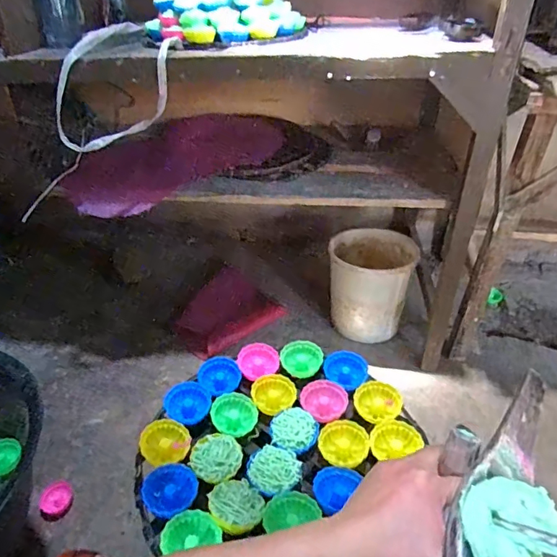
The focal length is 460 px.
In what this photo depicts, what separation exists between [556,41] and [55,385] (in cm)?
134.6

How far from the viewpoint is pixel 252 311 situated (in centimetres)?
140.0

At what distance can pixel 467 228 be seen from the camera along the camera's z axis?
97.9cm

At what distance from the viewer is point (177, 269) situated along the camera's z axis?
1.38m

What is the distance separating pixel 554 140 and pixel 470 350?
55.8 centimetres

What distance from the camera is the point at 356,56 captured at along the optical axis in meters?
0.81

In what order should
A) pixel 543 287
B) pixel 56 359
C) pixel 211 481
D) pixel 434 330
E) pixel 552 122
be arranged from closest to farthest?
1. pixel 211 481
2. pixel 552 122
3. pixel 434 330
4. pixel 56 359
5. pixel 543 287

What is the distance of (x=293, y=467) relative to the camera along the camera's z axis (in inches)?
21.62

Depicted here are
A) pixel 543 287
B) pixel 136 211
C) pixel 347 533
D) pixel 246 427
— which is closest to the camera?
pixel 347 533

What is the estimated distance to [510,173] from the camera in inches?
37.56

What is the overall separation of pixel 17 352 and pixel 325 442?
3.305 feet

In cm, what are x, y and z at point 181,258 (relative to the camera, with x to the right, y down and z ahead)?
(-29.5, -6.1, 138.5)

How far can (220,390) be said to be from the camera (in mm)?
663

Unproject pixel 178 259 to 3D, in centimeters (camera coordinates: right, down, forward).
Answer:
(-30.2, -5.7, 138.2)

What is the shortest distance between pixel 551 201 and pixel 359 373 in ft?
3.94

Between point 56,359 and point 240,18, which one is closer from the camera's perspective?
point 240,18

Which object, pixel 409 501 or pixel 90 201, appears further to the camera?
pixel 90 201

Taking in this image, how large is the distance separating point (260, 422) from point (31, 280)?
907 millimetres

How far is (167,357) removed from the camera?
127.1cm

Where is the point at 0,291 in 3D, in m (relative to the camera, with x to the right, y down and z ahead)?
(-0.739, 0.035, 1.195)

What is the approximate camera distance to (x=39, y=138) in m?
1.07

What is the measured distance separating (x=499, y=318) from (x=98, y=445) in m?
1.18

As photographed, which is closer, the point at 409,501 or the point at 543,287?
the point at 409,501
